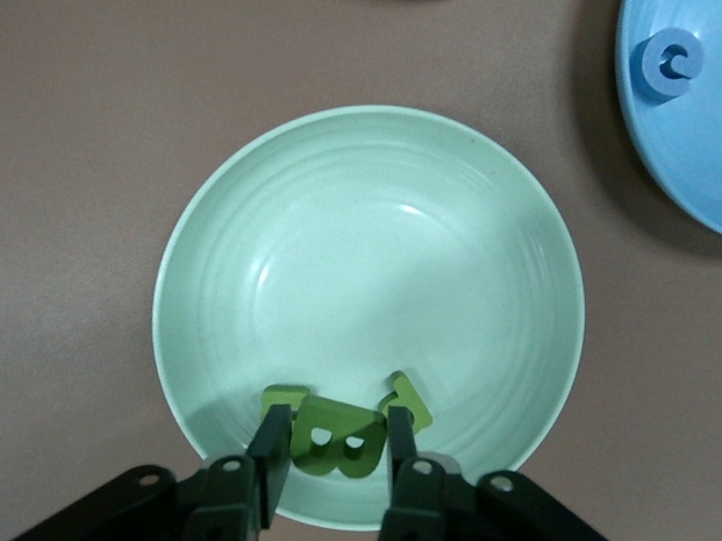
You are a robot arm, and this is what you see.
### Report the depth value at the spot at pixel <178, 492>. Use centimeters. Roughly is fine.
11

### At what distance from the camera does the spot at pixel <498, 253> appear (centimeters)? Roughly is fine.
22

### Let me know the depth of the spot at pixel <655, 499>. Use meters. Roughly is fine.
0.26

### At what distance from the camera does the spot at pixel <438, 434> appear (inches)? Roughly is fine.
9

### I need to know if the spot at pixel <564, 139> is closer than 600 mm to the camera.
Yes

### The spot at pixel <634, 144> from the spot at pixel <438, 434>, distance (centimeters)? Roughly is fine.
18

